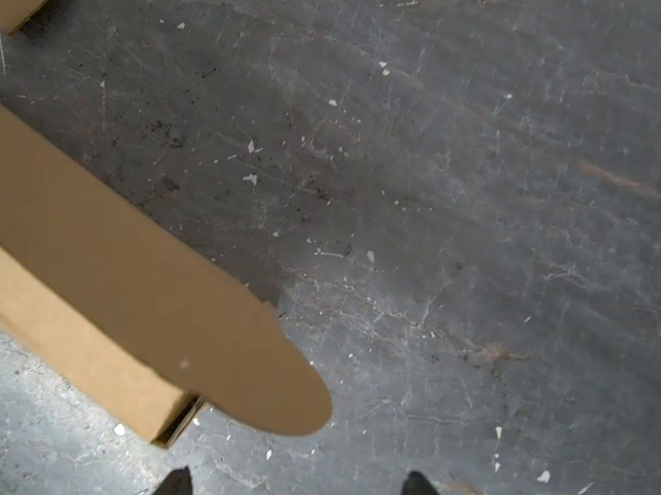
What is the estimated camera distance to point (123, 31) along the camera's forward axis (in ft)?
0.99

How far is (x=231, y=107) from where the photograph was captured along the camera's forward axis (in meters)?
0.31

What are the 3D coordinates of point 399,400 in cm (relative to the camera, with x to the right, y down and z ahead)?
(5.2, 11.2, 29.1)

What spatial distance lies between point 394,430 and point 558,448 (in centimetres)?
13.2

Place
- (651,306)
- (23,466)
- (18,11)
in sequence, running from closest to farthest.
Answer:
(23,466) < (18,11) < (651,306)

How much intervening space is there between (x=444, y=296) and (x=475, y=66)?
18.6 centimetres

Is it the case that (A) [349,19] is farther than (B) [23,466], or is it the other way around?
(A) [349,19]

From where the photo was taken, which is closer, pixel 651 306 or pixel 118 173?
pixel 118 173

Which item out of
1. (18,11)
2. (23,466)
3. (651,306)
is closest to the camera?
(23,466)

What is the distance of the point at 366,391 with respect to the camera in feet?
0.95

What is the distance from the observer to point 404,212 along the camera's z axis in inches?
12.38

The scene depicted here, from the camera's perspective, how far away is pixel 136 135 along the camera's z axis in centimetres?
29.2

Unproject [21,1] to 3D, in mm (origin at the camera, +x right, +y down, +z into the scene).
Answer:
(-240, -178, 284)

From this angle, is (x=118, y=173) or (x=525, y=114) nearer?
(x=118, y=173)

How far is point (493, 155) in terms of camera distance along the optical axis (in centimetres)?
33.4

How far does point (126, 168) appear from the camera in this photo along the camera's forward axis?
0.29 m

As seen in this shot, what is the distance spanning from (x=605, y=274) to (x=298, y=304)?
25.4 cm

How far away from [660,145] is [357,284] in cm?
28.8

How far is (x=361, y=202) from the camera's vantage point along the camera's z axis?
0.31m

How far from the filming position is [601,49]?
36.4 centimetres

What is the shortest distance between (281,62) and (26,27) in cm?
20.4

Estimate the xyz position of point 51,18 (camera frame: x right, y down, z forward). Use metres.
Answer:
(-0.225, -0.173, 0.296)

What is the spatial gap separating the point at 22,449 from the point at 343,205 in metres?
0.29
